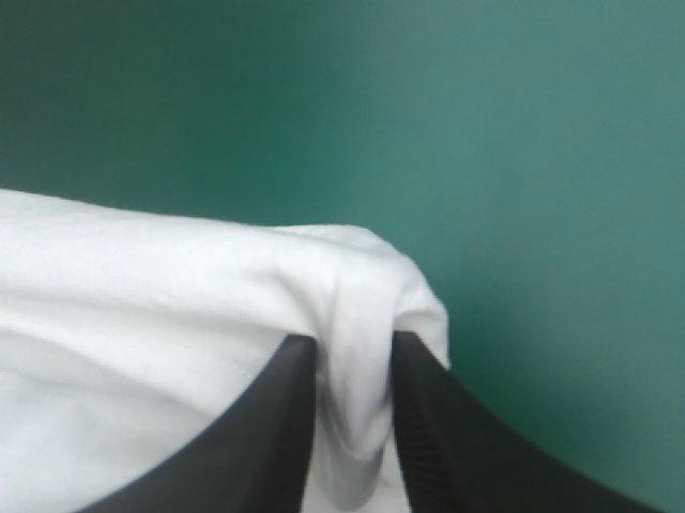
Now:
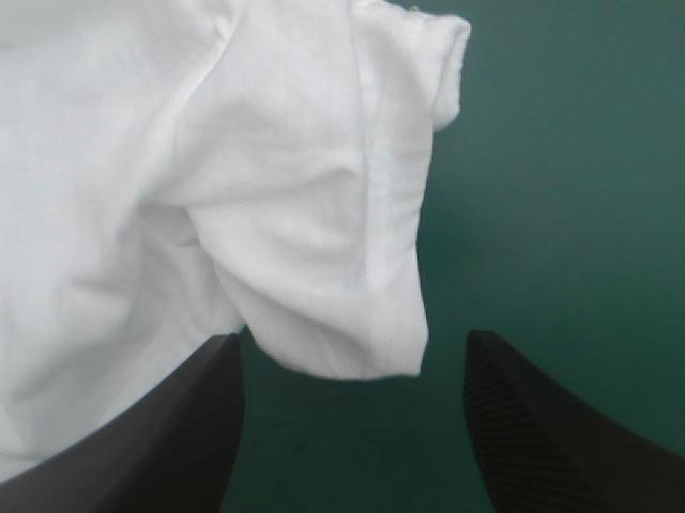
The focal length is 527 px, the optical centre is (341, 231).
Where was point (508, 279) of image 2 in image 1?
out of view
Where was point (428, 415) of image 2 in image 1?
out of view
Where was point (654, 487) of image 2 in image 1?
on the gripper
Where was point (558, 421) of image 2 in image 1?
on the gripper
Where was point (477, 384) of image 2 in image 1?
on the gripper
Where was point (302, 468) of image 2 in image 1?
out of view
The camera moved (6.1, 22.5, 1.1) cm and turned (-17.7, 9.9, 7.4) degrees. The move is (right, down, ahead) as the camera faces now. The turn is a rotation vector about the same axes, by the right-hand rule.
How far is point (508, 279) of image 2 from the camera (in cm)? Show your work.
Same point in image 1: out of view, so can't triangulate
Depth ≈ 20.5 cm
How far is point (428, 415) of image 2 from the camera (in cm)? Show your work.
Same point in image 1: out of view, so can't triangulate
Depth ≈ 21.4 cm
